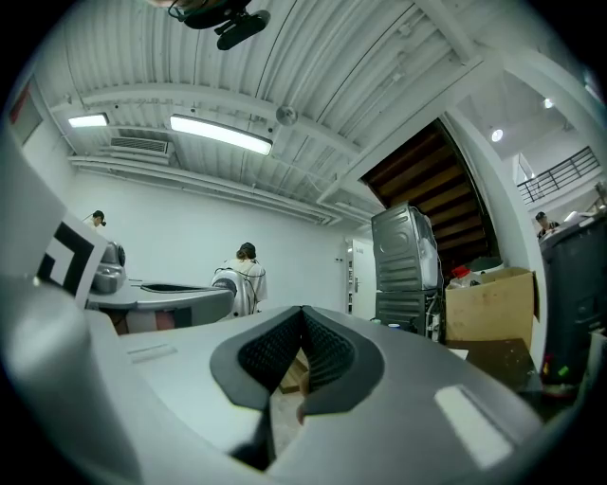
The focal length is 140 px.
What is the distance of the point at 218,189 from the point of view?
1.990 metres

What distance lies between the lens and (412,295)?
1001 millimetres

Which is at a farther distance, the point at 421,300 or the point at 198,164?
the point at 198,164

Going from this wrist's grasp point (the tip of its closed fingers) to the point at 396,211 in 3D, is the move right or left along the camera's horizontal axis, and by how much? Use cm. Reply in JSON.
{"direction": "right", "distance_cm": 94.2}

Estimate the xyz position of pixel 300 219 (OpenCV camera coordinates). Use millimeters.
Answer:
(-77, -379, 2869)

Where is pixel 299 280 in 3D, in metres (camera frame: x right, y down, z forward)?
(-0.085, 0.768, 2.506)

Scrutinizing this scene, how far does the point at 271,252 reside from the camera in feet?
8.001

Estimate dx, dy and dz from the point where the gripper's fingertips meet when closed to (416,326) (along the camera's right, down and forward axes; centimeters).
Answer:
(92.3, 66.6, 77.2)

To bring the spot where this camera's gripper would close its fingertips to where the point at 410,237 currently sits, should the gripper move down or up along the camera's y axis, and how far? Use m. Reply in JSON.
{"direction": "up", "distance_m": 0.060}

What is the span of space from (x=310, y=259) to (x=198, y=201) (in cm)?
227.2

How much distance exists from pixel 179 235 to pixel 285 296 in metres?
2.003

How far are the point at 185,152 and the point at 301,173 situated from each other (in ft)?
6.268

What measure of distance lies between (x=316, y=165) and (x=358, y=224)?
6.533 ft

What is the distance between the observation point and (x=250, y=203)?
2.351m

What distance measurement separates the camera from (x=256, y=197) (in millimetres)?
2225

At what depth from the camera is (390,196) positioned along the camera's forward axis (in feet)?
6.417

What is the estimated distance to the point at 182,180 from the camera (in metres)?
1.724

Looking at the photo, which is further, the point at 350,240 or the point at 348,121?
the point at 350,240

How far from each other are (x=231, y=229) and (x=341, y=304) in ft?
8.293

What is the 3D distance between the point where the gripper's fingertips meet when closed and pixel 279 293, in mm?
2394

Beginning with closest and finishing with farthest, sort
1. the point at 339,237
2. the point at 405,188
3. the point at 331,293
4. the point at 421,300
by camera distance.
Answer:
the point at 421,300
the point at 405,188
the point at 331,293
the point at 339,237

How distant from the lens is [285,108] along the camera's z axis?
1.001 m

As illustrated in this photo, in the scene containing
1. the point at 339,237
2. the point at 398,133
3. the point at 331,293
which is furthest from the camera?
the point at 339,237

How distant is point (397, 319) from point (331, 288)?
1734 mm

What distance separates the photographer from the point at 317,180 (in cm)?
229.9

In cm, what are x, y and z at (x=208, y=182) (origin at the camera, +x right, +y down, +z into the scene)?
(-147.3, -85.8, 189.1)

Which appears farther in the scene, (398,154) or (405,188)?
(405,188)
